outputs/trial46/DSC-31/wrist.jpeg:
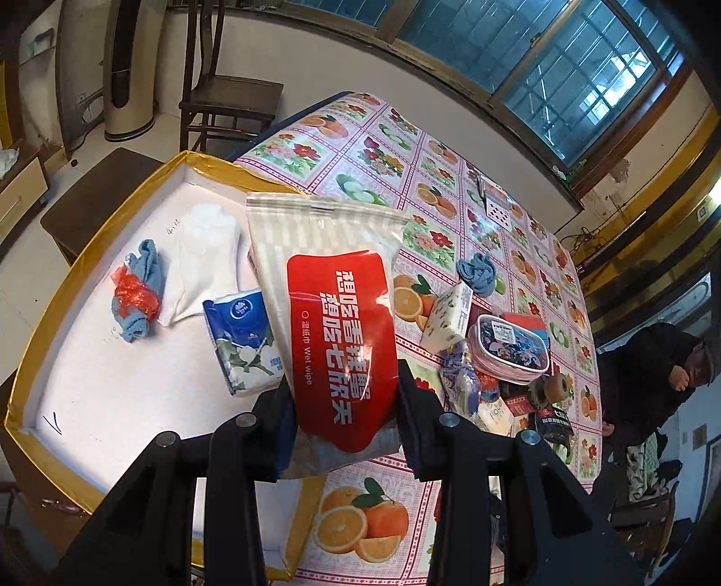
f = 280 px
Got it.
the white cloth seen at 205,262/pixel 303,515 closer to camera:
Pixel 303,515.
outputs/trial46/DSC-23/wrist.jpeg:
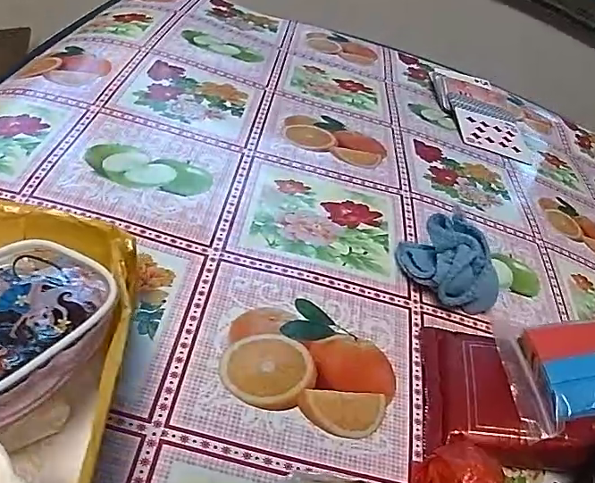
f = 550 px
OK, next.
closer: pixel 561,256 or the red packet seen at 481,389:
The red packet seen at 481,389.
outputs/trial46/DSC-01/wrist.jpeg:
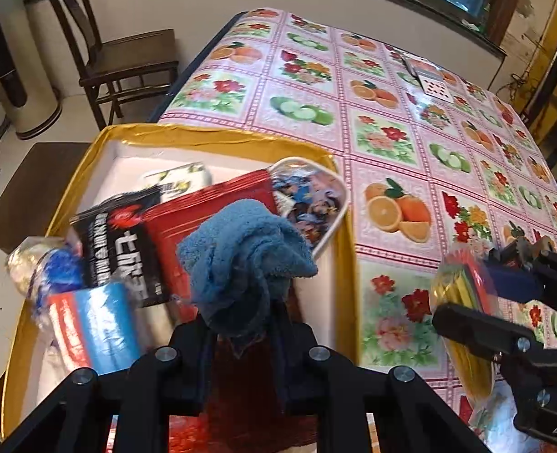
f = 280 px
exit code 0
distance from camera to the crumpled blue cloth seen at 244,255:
10 centimeters.
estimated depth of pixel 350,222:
22 centimeters.
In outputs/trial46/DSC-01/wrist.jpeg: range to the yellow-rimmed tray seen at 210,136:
25 centimeters.
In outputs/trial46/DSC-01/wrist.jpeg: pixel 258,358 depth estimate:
14 centimeters.
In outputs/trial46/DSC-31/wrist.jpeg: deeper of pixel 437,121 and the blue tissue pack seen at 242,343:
Pixel 437,121.
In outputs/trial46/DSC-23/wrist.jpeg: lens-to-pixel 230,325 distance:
28 centimeters.
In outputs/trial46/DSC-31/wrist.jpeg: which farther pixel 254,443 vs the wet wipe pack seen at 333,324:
The wet wipe pack seen at 333,324.
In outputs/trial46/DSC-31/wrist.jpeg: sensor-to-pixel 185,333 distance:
20 centimeters.
